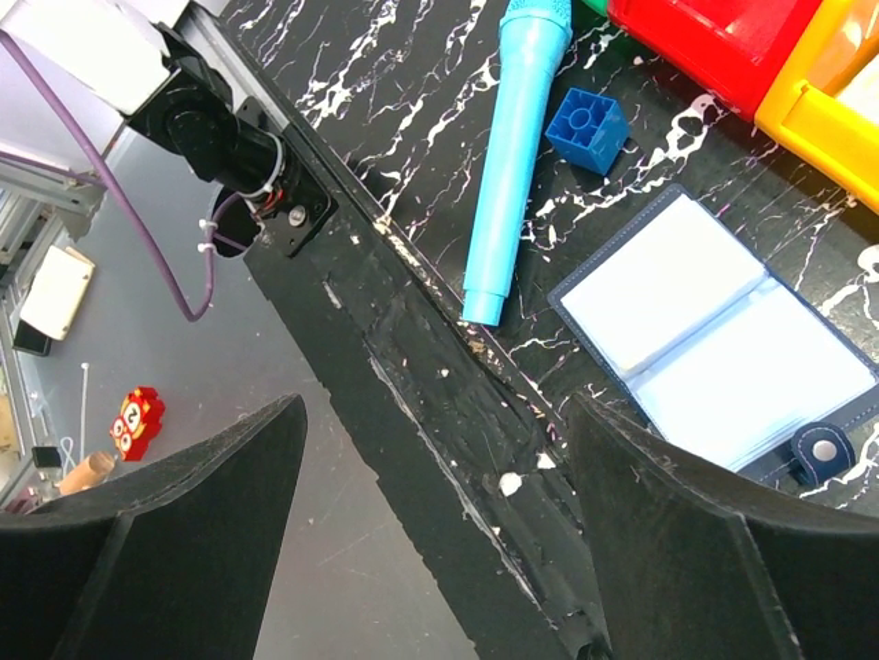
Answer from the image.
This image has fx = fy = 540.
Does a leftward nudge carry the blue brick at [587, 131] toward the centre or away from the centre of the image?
toward the centre
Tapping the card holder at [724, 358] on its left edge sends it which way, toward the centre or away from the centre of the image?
away from the centre
